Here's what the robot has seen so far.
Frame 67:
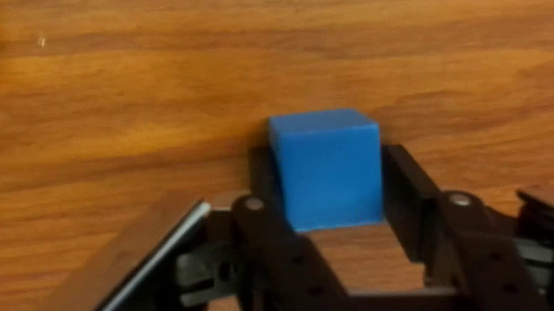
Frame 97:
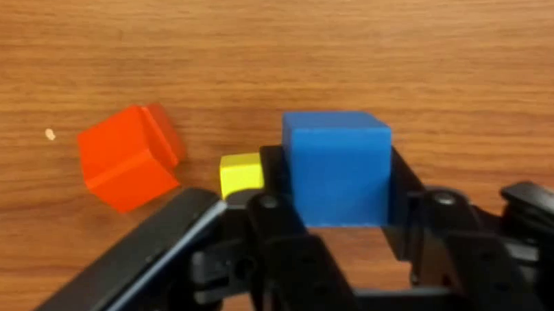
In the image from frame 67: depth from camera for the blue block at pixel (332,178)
5.8 inches
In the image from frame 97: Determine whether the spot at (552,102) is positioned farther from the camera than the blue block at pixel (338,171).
yes
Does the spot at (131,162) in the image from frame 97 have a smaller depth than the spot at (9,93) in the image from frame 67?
no
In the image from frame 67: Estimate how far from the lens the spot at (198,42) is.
6.2 inches
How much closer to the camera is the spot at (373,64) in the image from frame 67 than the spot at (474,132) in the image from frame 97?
3.2 inches
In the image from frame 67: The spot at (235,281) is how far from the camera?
4.7 inches
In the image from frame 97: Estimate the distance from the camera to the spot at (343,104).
9.5 inches
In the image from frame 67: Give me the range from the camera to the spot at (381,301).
3.7 inches
